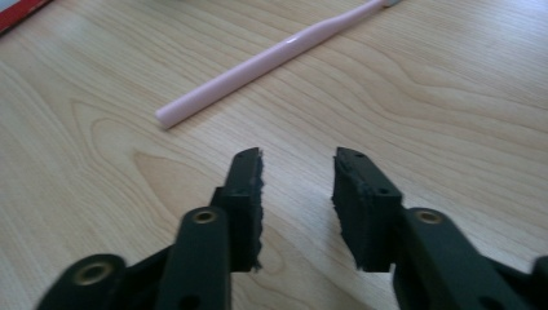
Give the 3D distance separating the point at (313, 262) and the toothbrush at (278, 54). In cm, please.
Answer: roughly 11.9 centimeters
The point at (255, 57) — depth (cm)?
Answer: roughly 16.8 centimeters
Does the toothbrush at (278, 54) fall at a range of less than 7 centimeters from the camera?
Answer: no
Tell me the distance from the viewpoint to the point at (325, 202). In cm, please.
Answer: roughly 12.9 centimeters
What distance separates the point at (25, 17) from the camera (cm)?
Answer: roughly 24.1 centimeters
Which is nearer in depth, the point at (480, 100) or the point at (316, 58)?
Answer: the point at (480, 100)
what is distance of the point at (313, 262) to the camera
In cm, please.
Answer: roughly 11.7 centimeters
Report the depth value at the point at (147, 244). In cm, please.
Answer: roughly 13.1 centimeters
